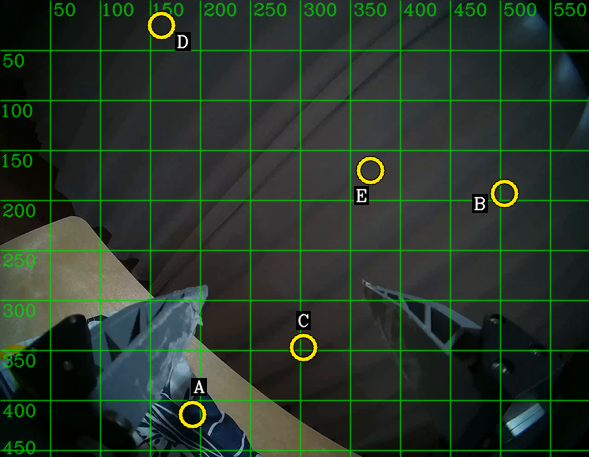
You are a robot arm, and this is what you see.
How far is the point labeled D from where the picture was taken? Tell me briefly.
Roughly 614 mm from the viewpoint.

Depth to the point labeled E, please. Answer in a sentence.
I'd estimate 679 mm.

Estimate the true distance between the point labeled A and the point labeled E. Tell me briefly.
roughly 701 mm

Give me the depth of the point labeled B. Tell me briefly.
Maybe 613 mm.

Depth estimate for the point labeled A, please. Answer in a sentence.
I'd estimate 197 mm.

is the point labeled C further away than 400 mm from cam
Yes

